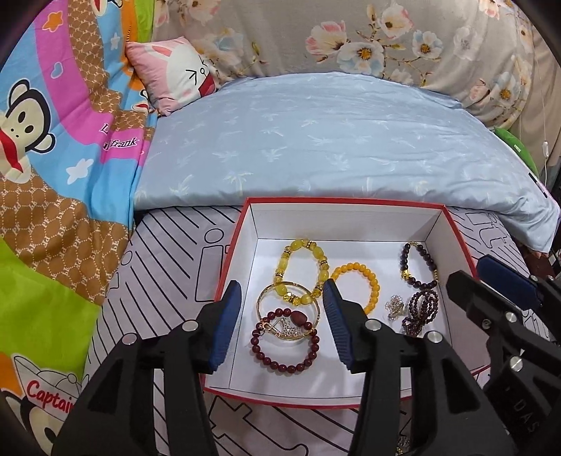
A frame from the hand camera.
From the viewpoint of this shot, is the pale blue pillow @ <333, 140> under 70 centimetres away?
Yes
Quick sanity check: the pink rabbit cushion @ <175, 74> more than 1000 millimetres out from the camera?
No
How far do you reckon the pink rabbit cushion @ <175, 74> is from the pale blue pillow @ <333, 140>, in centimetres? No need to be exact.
The distance is about 63 centimetres.
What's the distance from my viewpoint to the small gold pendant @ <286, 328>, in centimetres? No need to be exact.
I'd say 19 centimetres.
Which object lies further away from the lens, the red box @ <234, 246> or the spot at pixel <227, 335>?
The red box @ <234, 246> lies farther out.
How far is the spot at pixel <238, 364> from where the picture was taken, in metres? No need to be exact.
0.17 metres from the camera.
